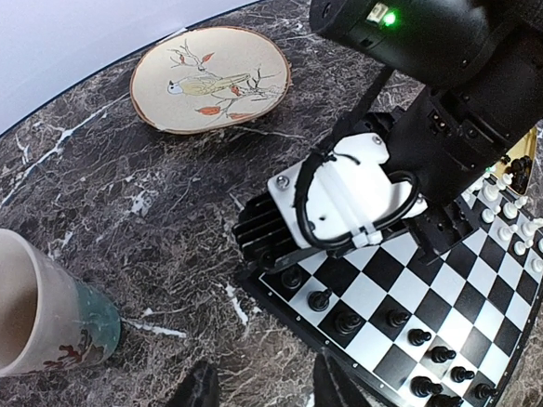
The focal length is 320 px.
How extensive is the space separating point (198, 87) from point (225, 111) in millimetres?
54

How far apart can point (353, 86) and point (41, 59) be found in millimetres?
443

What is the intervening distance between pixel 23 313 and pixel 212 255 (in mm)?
181

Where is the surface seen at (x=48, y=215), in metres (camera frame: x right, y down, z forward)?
(-0.251, 0.013, 0.300)

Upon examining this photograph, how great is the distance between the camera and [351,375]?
233 mm

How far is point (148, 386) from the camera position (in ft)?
0.77

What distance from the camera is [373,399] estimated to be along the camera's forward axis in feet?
0.77

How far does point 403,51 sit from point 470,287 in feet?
0.87

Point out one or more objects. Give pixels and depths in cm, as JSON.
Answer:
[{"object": "tabletop", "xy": [108, 213], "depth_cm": 30.4}]

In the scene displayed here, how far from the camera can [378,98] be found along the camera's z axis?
1.273ft

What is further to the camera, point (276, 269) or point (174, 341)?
point (174, 341)

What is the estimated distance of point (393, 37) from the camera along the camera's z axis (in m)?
0.09

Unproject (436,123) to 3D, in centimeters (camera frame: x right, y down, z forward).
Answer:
(8.0, -3.9, 13.8)

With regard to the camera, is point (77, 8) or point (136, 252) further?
point (77, 8)

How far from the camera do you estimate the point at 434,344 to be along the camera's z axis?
0.24m

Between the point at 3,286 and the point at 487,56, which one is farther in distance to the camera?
the point at 3,286

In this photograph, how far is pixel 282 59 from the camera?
14.68 inches

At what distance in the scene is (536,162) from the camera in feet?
1.19
